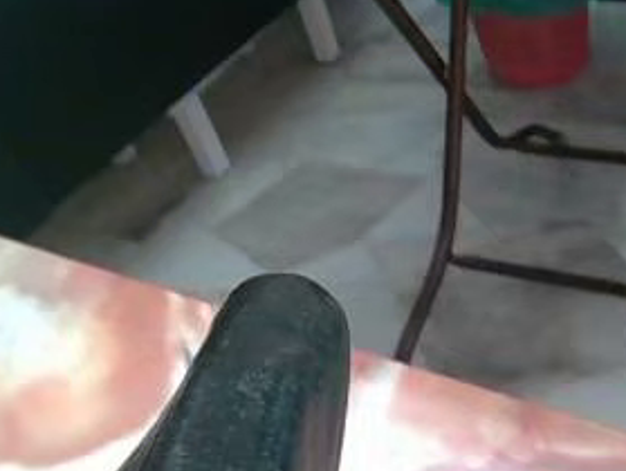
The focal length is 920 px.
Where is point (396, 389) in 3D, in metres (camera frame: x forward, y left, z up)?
(0.211, -0.019, -0.036)

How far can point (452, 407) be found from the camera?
202 mm

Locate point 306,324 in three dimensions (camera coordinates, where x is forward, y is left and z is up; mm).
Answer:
(91, 1, -9)

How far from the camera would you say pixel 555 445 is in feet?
0.60

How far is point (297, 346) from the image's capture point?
0.08 metres

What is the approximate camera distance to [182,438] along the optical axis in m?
0.07

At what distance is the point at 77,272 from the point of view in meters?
0.29

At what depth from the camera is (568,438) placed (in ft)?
0.60

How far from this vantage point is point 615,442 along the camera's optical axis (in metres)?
0.18

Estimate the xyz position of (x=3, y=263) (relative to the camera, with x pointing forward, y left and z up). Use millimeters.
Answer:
(308, 99, -10)

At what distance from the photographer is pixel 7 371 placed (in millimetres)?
265

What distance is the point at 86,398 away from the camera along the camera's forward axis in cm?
24.6
